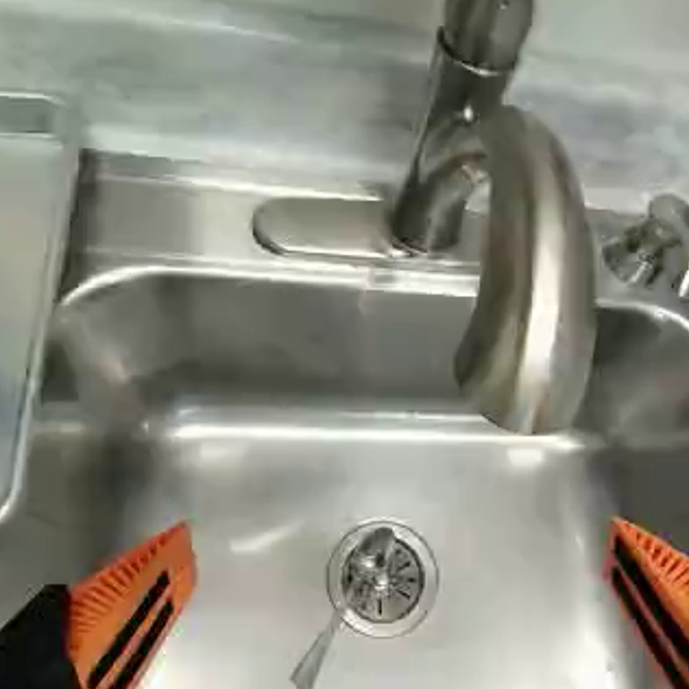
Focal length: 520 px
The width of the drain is 112 mm.
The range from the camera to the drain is 540 mm.
